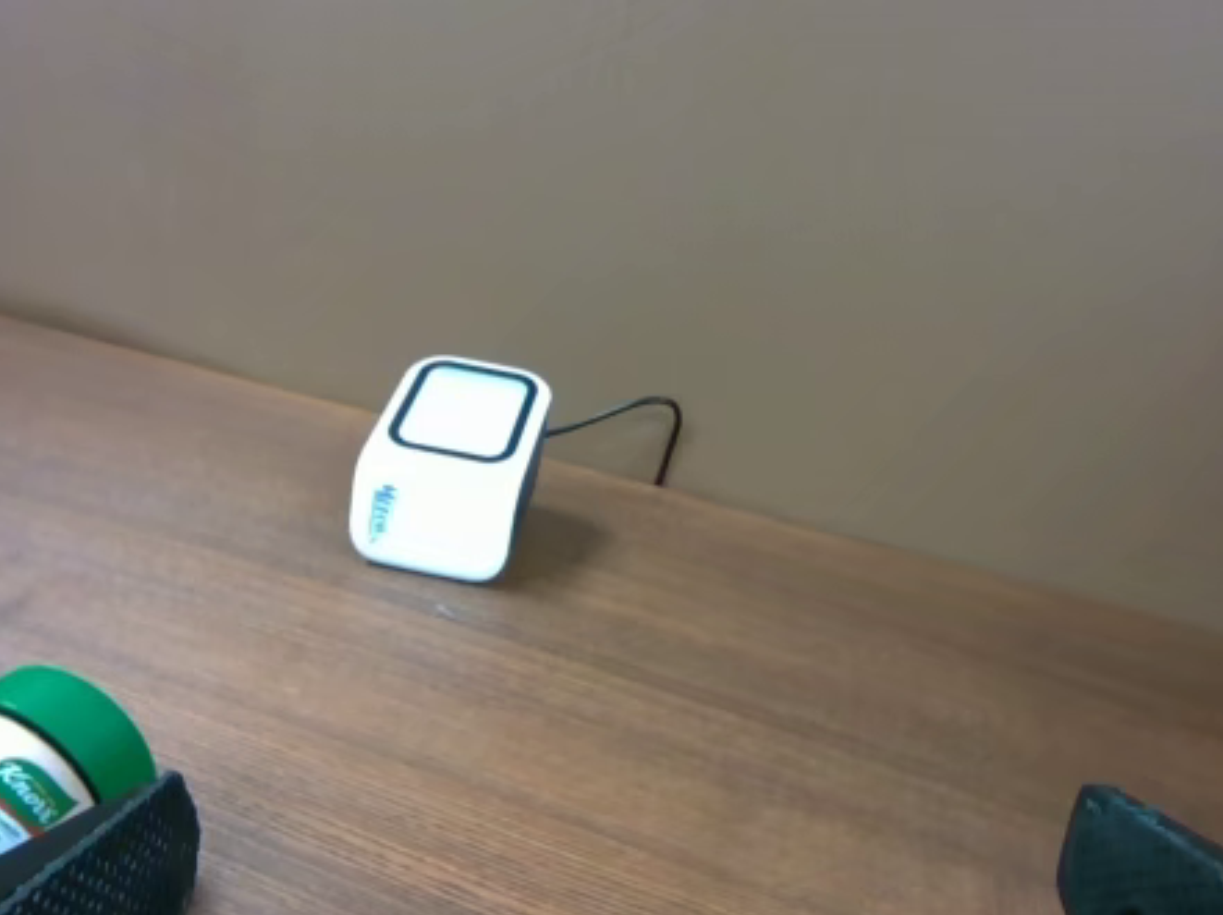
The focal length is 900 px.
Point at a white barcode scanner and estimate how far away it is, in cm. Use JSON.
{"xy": [450, 456], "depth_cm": 48.9}
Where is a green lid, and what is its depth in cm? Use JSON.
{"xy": [37, 694], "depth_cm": 27.3}
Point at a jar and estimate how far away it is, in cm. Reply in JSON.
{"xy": [37, 750], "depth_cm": 25.9}
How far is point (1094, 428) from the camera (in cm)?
56.4
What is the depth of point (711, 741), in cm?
40.8
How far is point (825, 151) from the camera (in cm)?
54.6
